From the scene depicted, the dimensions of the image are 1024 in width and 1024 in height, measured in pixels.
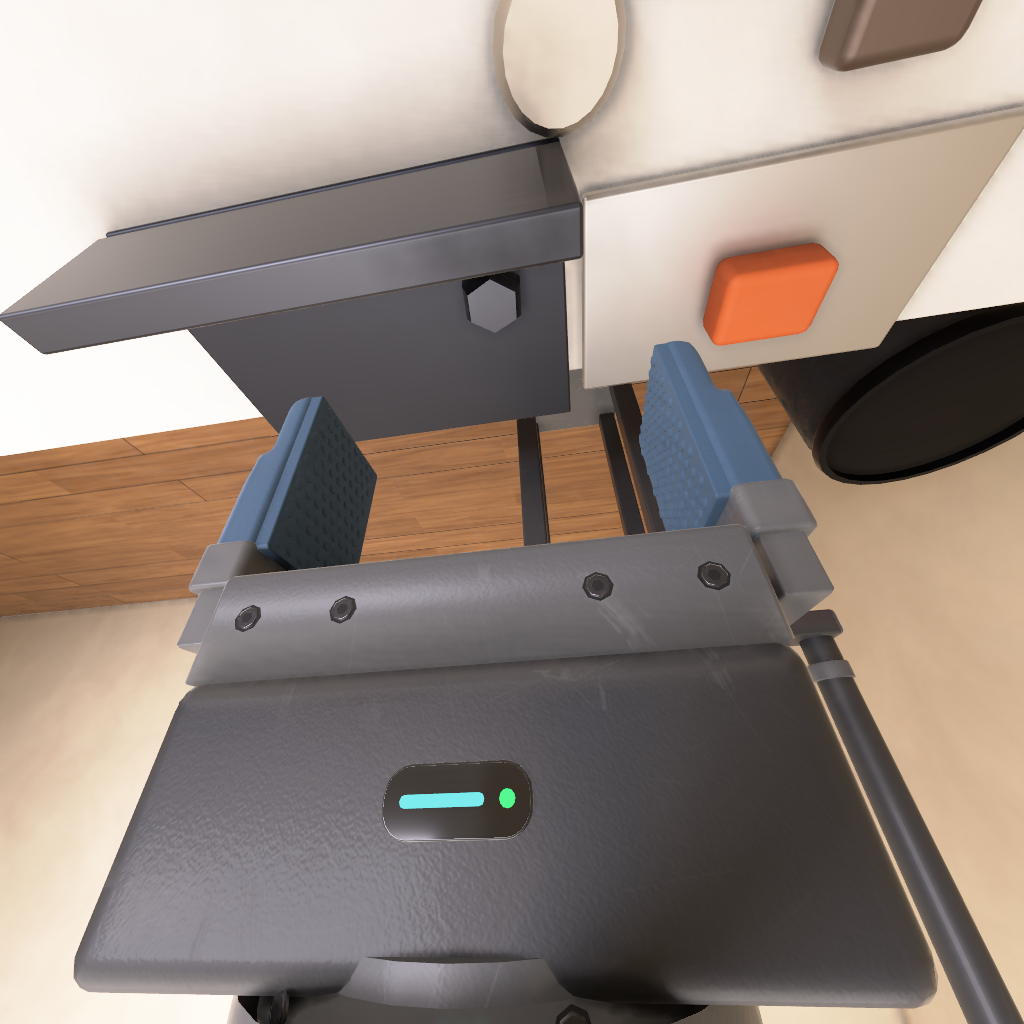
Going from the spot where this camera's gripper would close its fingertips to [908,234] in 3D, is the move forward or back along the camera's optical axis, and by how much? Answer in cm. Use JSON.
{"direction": "forward", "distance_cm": 10.6}

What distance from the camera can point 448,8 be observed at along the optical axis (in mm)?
166

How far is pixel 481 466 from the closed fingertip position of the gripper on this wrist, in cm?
139.4

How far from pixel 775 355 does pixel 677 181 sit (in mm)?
153

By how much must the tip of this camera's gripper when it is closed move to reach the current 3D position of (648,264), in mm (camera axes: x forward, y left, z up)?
(115, -90, 122)

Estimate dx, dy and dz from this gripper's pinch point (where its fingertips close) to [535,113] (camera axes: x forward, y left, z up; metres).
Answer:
(0.052, -0.017, 0.151)

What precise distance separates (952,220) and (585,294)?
0.211 metres

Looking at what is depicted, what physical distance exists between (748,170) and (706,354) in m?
0.110

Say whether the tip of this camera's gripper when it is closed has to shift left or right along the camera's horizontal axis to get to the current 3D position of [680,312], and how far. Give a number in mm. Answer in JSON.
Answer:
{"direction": "right", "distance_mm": 120}

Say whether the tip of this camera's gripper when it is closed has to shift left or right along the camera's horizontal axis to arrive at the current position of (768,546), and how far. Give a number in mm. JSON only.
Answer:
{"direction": "right", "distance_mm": 51}

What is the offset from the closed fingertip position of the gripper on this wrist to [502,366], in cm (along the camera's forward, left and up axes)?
(17.6, 0.1, 8.2)

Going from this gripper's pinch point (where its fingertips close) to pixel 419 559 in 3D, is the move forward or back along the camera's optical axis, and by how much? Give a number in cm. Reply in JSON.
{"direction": "back", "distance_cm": 5.6}

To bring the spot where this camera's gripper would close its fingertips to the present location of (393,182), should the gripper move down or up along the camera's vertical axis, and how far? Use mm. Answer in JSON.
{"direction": "up", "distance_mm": 134}

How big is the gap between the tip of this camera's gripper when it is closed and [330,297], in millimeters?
108

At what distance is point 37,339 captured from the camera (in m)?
0.185

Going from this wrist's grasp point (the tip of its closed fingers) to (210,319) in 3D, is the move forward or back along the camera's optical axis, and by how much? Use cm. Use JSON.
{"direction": "forward", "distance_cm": 5.2}

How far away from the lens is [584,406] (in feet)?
2.297

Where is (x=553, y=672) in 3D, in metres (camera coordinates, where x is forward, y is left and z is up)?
(0.056, -0.006, -0.023)

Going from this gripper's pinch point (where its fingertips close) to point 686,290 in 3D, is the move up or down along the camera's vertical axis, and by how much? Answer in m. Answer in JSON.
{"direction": "up", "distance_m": 0.114}

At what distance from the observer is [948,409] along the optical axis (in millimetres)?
600
